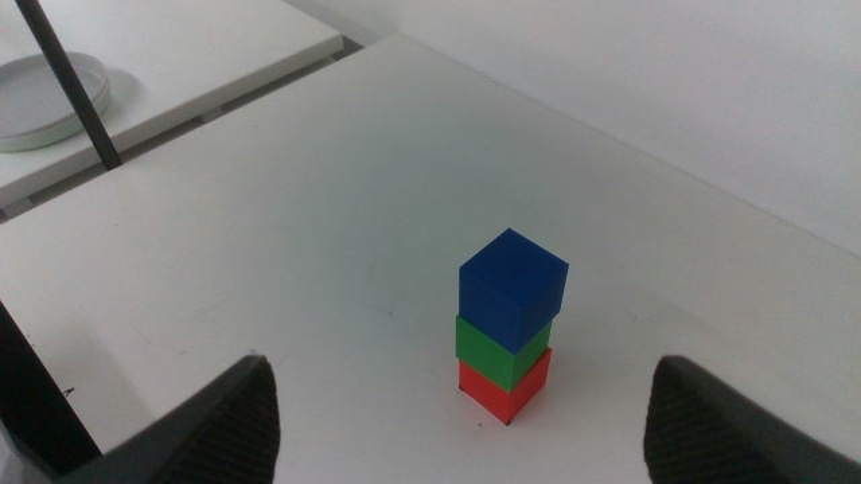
Measured from the fingertips, the blue cube at 513,276 is 10.1 inches away.
Compared with the jaws, the green cube at 503,367 is off to the right.
The camera is separated from the green cube at 503,367 by 16.3 inches.
